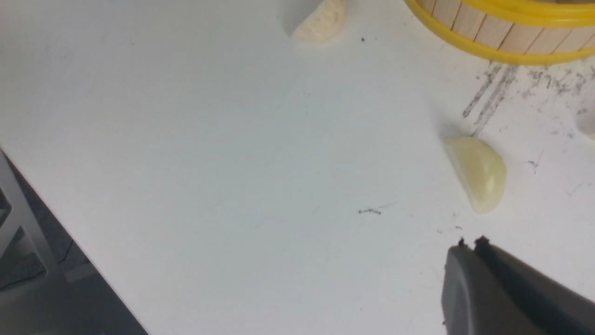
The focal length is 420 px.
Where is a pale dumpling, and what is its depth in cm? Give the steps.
Pixel: (478, 162)
Edge pixels: (466, 137), (497, 205)
Size in the image = √((497 − 466)² + (205 − 137)²) = 75 px
Real size ≈ 5.3 cm
Distance = focal length × real size ÷ size in the image = 420 × 5.3 ÷ 75 = 29.7 cm
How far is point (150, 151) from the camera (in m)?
0.35
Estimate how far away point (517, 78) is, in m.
0.32
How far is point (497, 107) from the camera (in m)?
0.32
